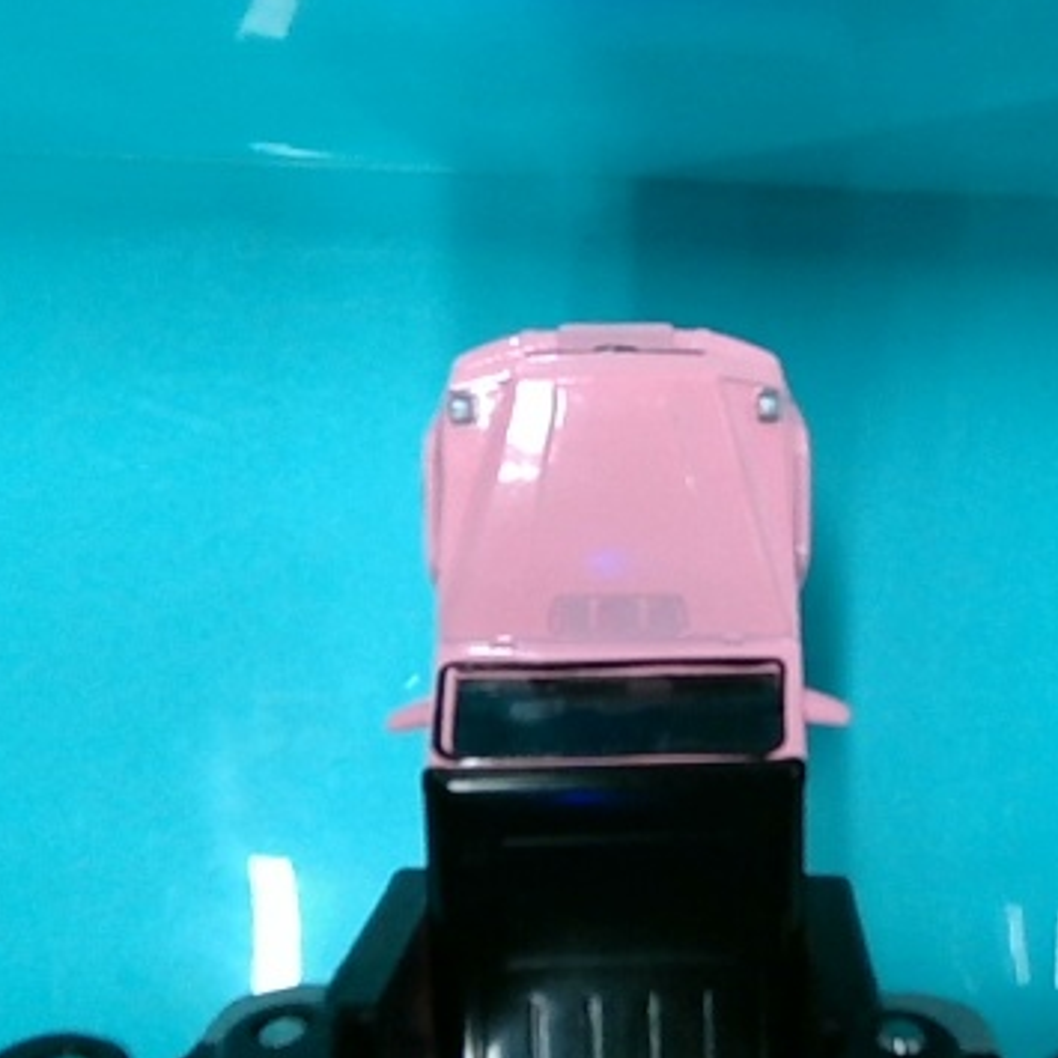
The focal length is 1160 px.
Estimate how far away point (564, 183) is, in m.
0.248
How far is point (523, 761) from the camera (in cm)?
13.6
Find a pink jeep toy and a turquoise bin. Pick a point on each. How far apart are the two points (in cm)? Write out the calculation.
Pink jeep toy: at (615, 466), depth ≈ 14.9 cm
Turquoise bin: at (150, 171), depth ≈ 23.6 cm
Difference in the image plane ≈ 12.2 cm
Depth difference = 23.6 − 14.9 = 8.7 cm
Total distance = √(difference in the image plane² + depth difference²) = √(12.2² + 8.7²) = 15.0 cm
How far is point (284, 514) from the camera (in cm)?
24.4
